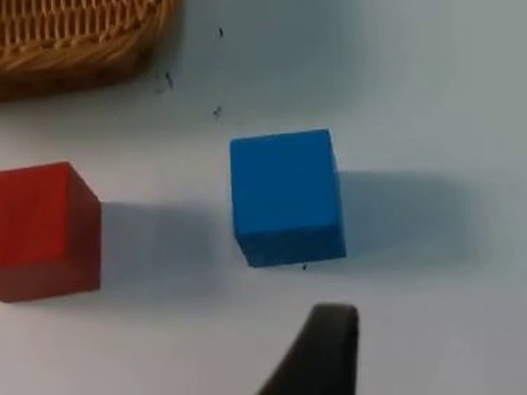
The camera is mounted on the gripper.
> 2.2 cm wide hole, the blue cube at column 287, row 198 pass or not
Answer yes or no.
No.
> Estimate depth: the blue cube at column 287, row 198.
It's 41 cm away.
